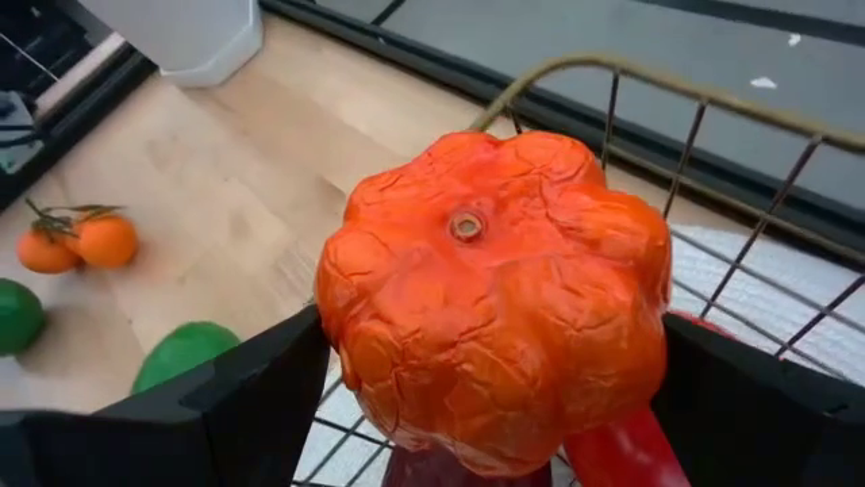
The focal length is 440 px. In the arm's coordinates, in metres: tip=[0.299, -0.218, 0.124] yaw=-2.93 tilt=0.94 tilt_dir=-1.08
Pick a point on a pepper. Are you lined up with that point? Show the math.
Pepper: at (499, 292)
Spot straight below the gripper: (476, 320)
Offset right in the picture ≈ 0.011 m
Offset up in the picture ≈ -0.006 m (measured in the arm's xy plane; from this camera angle, the point appears above the landing spot)
Picture right, in the arm's axes = (cos(yaw), sin(yaw)) = (cos(-2.93), sin(-2.93)) = (-0.978, -0.210)
Picture up, in the arm's axes = (-sin(yaw), cos(yaw)) = (0.210, -0.978)
Move = offset right · picture right + offset up · picture up = 0.011 · (-0.978, -0.210) + (-0.006) · (0.210, -0.978) = (-0.012, 0.004) m
New position = tip + move = (0.299, -0.218) + (-0.012, 0.004) = (0.287, -0.214) m
Distance to move = √((-0.012)² + 0.004²) = 0.013 m
Lined up (within 0.02 m)? 0.013 < 0.02, so yes
